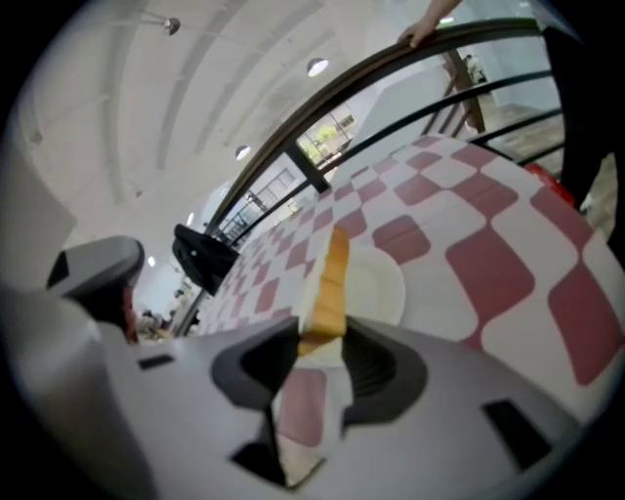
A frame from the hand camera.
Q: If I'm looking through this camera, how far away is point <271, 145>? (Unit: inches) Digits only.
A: 19.6
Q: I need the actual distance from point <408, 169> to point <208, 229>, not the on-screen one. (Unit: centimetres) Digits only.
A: 123.6
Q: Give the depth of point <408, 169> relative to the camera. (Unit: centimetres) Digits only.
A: 26.1
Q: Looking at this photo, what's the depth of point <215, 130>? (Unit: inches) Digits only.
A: 136.4
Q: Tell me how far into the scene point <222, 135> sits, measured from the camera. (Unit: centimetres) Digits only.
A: 388.5
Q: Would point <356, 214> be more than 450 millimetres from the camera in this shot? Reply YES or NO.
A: NO
